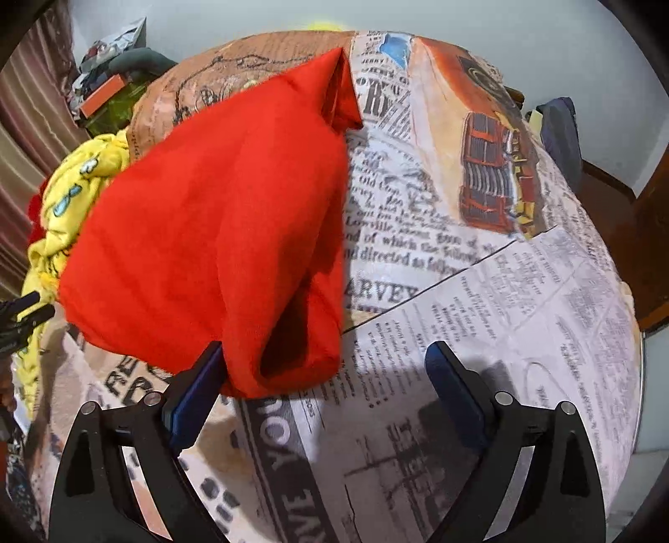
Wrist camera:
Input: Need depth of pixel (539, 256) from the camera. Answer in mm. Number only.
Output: 135
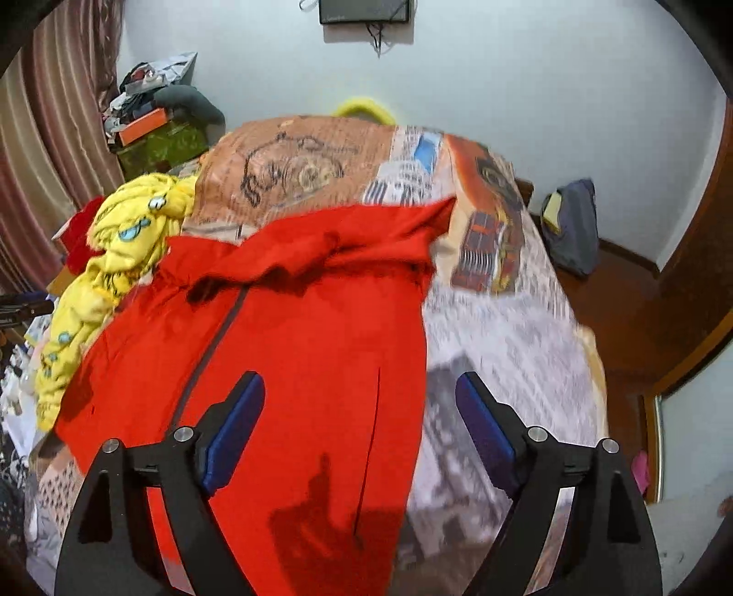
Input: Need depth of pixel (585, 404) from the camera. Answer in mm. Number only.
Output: 222
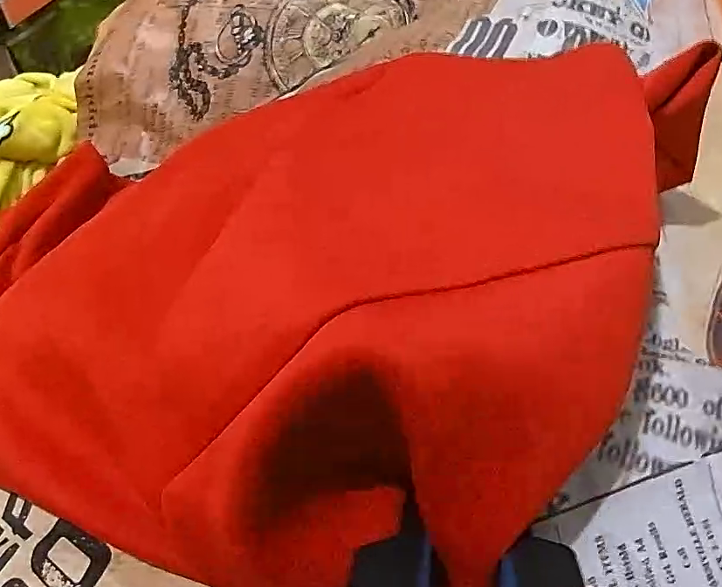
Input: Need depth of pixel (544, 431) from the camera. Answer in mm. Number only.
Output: 95
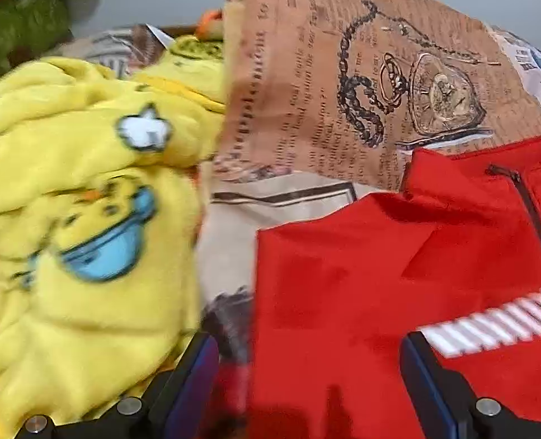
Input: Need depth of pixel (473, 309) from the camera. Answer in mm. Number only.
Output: 222
